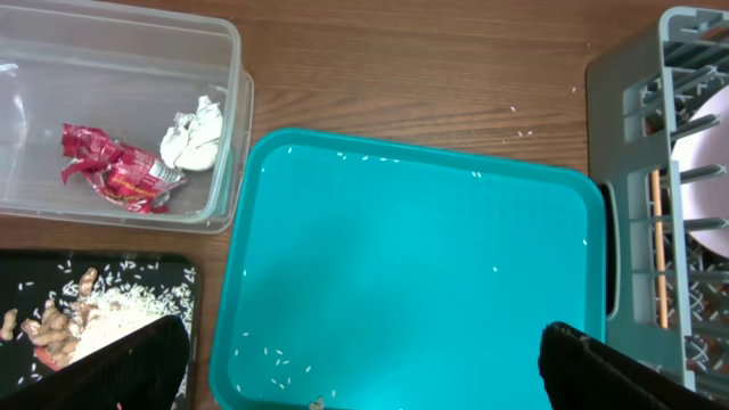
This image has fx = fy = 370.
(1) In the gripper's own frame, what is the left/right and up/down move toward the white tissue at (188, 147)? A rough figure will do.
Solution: Go 18 cm to the left and 4 cm down.
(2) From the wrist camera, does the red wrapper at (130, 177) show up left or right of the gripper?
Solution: Left, judging by the image.
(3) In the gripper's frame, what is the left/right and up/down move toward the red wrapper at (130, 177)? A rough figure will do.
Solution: Aligning the claw with the red wrapper at (130, 177) in the end effector's frame takes 25 cm to the left and 7 cm down.
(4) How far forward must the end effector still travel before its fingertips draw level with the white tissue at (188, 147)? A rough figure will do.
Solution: 29 cm from the fingertips.
